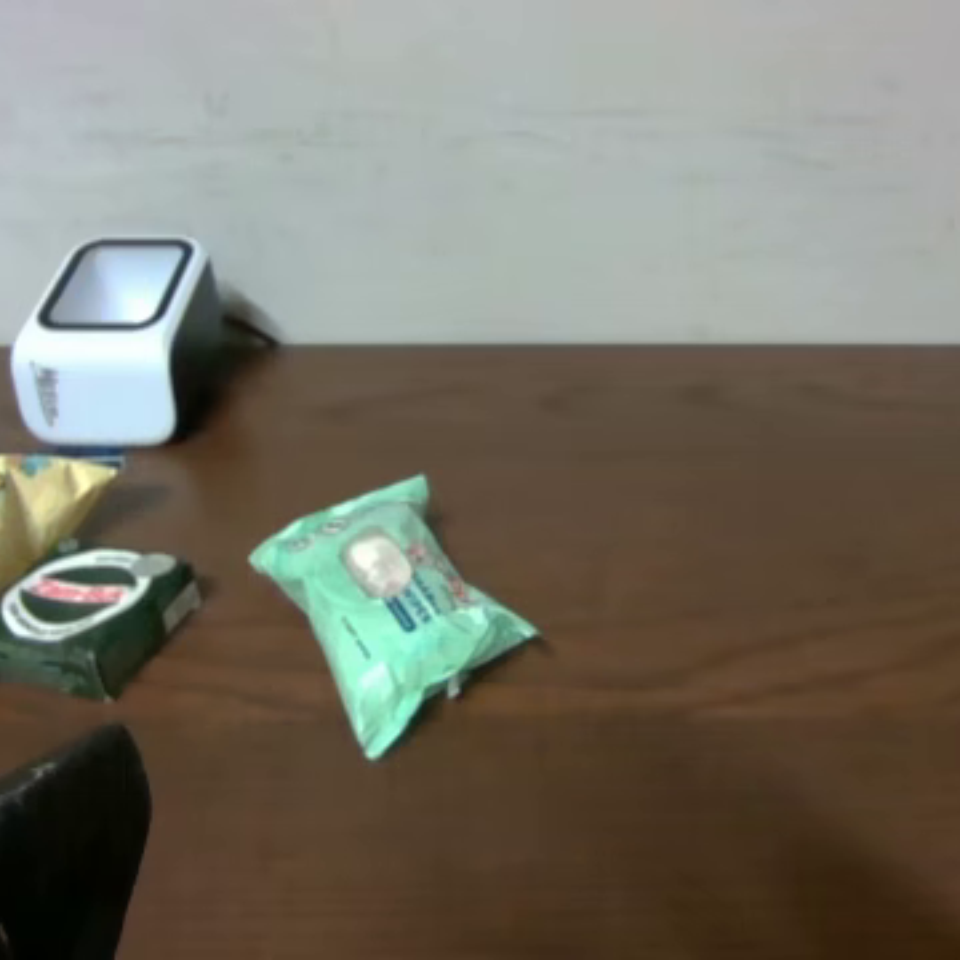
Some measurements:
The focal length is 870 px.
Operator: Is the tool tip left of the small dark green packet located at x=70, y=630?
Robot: No
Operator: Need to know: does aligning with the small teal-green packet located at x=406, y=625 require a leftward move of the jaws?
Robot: Yes
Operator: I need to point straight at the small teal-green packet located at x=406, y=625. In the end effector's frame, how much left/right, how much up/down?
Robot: Shift 0.059 metres to the left and 0.110 metres down.
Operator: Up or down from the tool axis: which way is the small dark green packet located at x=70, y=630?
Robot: In the gripper's frame, pointing straight at the small dark green packet located at x=70, y=630 requires the gripper to move down.
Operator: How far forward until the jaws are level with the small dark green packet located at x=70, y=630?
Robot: Looks like 0.198 metres.
